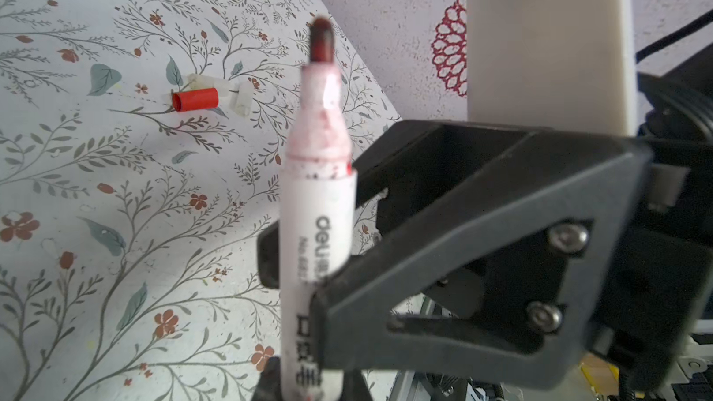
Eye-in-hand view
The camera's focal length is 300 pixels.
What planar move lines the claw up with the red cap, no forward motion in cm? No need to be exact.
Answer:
Go 10 cm left and 5 cm up.
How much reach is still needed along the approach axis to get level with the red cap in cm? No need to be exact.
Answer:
That'd be 21 cm.
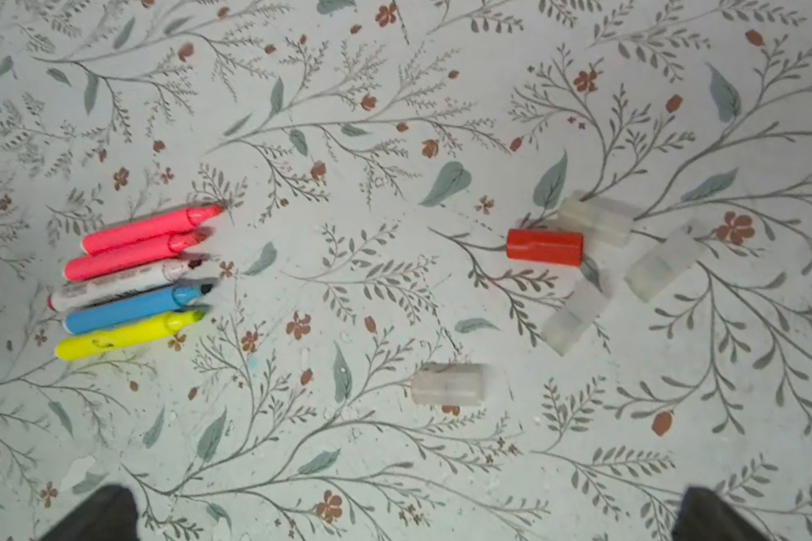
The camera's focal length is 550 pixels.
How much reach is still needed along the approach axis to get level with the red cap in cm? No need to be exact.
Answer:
That'd be 18 cm.
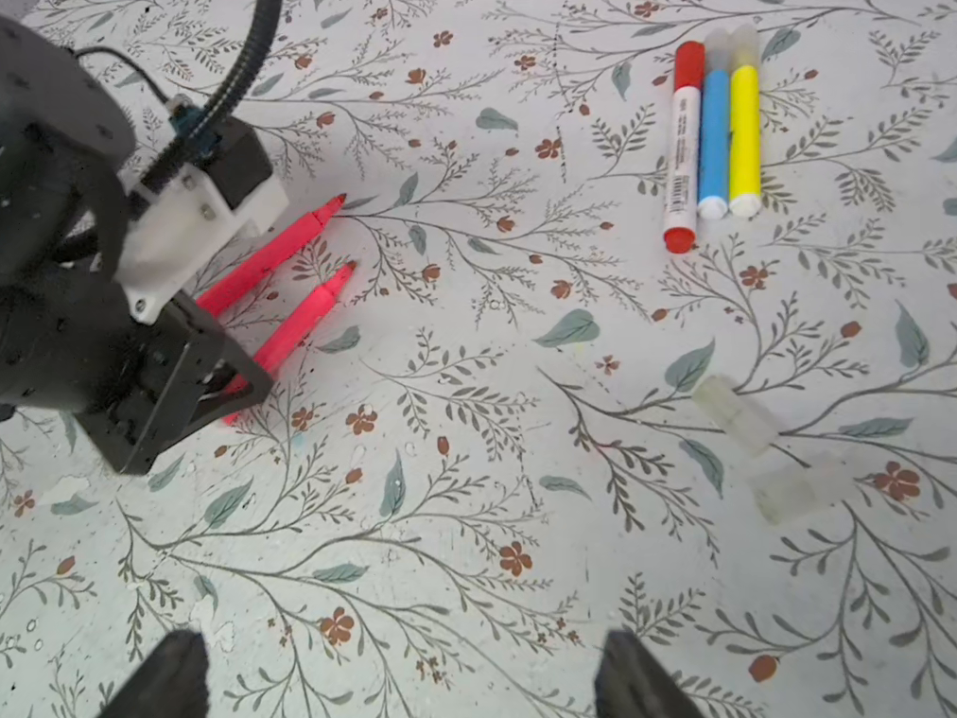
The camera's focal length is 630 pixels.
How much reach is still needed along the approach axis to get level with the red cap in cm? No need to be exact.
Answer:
That'd be 35 cm.
